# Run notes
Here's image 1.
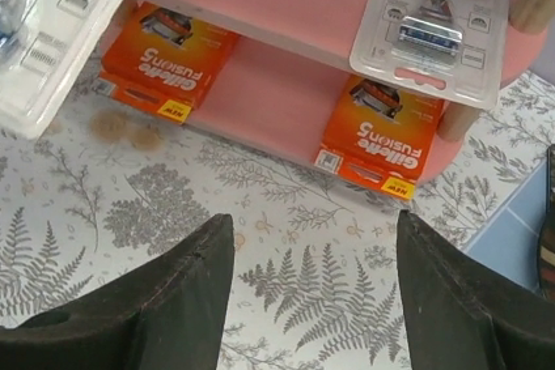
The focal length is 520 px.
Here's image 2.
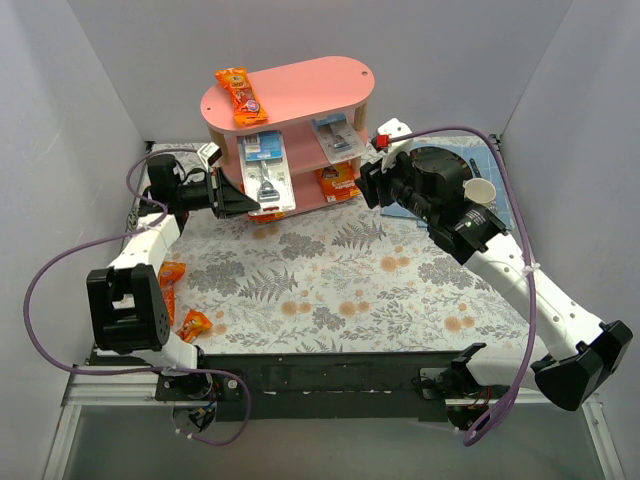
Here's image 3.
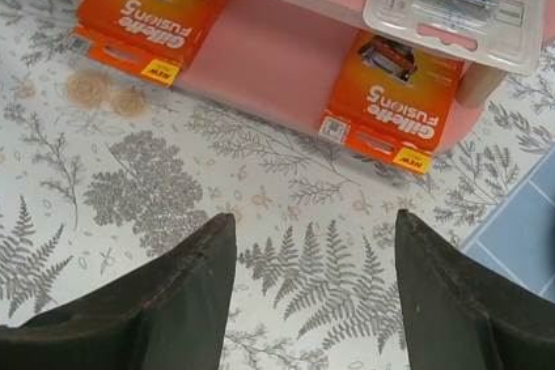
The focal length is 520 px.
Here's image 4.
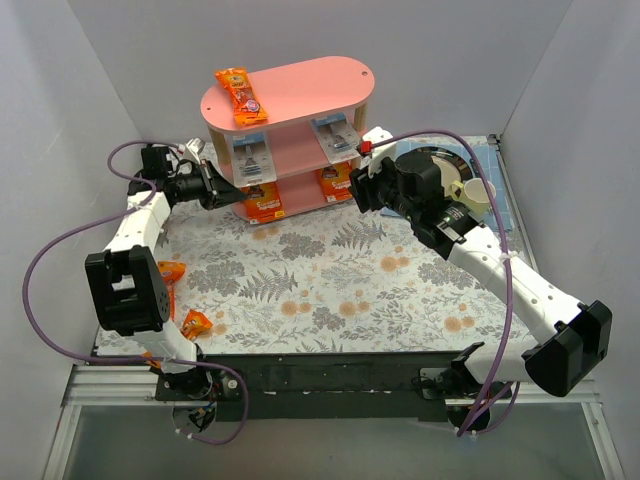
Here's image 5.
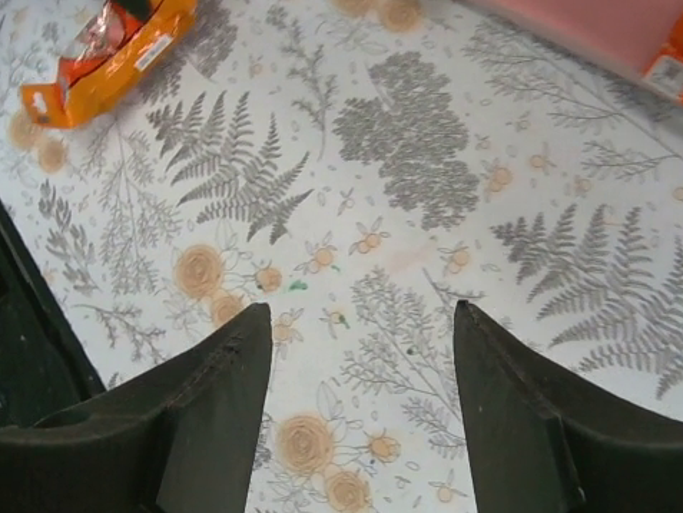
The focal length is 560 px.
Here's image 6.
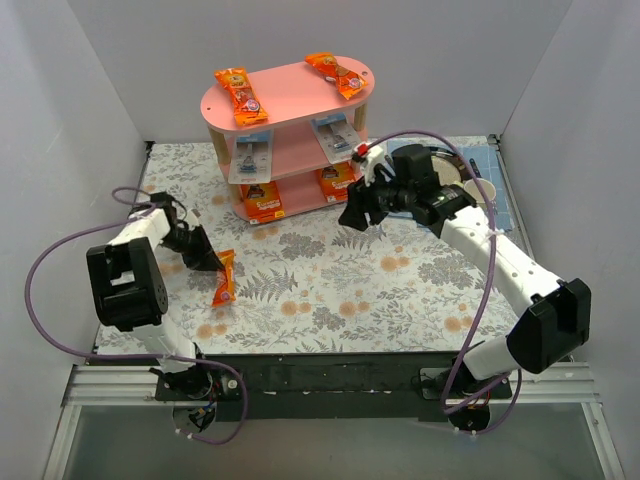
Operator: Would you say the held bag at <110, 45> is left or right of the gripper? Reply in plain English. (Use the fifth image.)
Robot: For the held bag at <110, 45>, it's left.
